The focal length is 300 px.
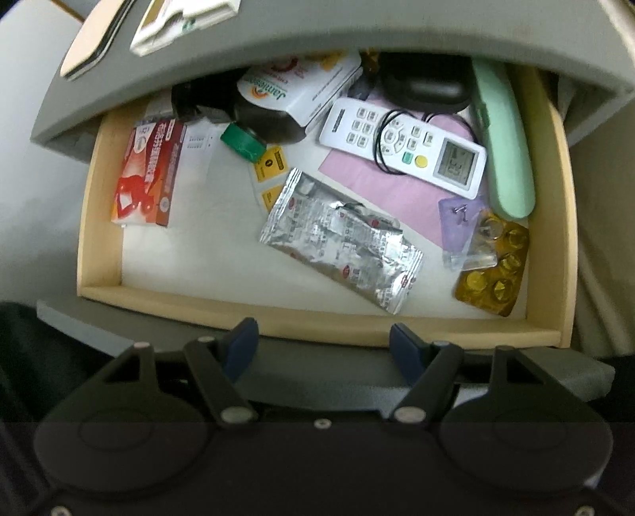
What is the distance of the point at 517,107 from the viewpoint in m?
0.19

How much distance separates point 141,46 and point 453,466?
276 millimetres

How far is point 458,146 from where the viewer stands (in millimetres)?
219

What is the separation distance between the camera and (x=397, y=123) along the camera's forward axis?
9.03 inches

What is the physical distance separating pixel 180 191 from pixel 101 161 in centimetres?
10.9

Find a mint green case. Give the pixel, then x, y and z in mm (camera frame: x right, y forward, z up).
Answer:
(508, 147), at (151, 193, 97)

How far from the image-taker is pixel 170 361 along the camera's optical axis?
0.258 feet

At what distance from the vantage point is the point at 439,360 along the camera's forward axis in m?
0.08

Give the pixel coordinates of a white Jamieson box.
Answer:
(302, 87)

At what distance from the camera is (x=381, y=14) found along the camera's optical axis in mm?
114

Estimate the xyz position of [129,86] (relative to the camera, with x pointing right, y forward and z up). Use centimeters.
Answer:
(-13.6, 14.6, 12.7)

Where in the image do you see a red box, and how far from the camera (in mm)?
[149,171], 270 mm

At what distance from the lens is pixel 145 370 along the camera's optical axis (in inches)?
2.76

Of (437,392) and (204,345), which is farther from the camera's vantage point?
(204,345)

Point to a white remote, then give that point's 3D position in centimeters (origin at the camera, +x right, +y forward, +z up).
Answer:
[405, 147], at (6.9, 23.1, 10.1)

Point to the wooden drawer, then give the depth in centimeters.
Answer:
(99,206), 25.9 centimeters

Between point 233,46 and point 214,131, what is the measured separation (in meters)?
0.15

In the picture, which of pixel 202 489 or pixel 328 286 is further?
pixel 328 286

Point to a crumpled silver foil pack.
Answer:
(341, 234)

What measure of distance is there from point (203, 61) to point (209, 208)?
162 mm

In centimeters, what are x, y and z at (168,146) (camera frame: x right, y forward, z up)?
(-16.6, 26.8, 12.8)

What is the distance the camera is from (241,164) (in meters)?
0.27
